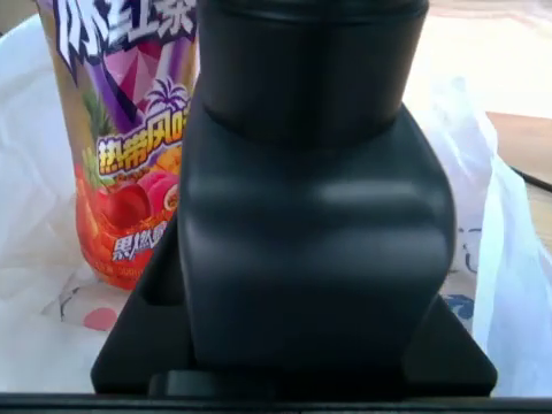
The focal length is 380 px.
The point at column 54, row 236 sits eighteen centimetres from the camera.
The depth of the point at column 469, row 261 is twenty-one centimetres.
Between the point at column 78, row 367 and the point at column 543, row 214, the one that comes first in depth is the point at column 78, row 367.
